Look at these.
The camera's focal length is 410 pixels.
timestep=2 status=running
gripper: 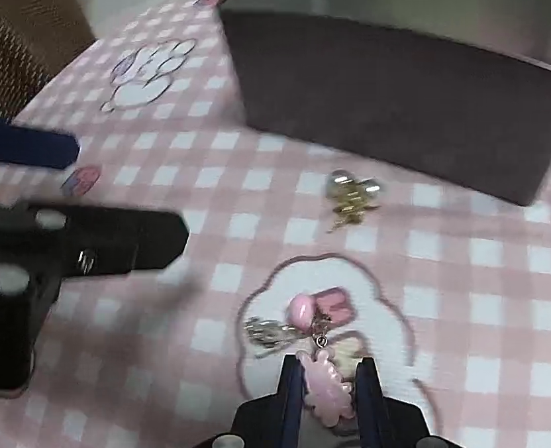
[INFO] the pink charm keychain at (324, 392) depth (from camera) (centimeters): 12.3
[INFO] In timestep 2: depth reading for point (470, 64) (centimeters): 11.2
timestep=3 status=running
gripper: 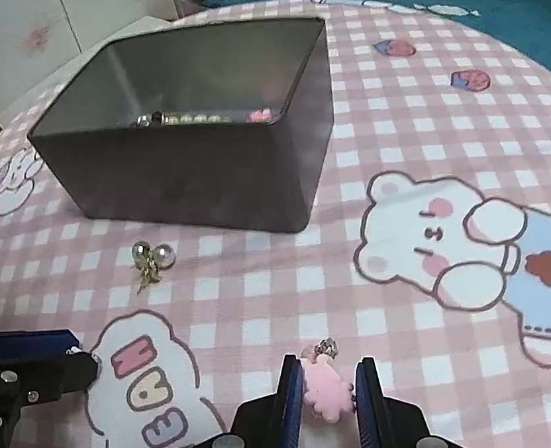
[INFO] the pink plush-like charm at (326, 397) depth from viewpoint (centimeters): 12.0
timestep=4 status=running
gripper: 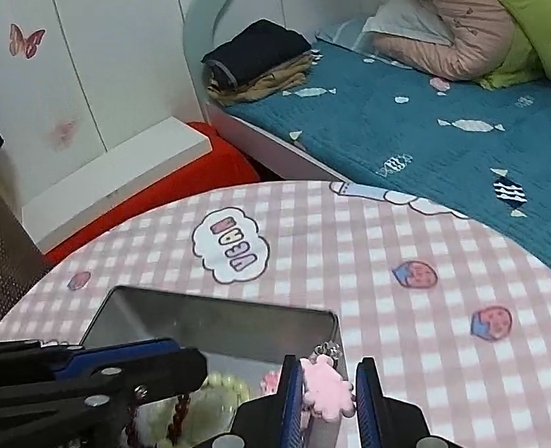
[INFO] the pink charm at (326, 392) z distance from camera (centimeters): 11.7
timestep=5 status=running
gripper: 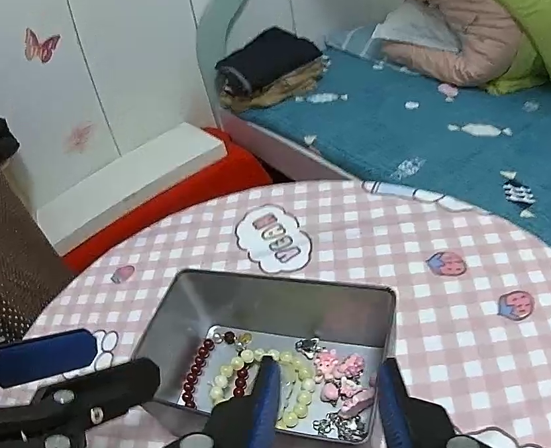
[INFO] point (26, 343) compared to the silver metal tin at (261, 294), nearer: point (26, 343)
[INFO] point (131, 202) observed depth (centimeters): 113.5
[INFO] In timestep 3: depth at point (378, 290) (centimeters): 16.9
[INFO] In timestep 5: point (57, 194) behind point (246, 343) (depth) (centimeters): 99.2
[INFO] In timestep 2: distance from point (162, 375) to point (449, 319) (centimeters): 10.4
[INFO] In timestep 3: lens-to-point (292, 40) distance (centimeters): 20.9
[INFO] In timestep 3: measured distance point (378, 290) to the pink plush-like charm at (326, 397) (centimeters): 6.3
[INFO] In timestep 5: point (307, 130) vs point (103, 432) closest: point (103, 432)
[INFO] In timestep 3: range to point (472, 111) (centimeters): 22.8
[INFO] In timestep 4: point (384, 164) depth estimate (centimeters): 86.6
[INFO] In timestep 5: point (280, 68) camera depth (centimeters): 125.0
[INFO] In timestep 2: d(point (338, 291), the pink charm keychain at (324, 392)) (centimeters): 3.7
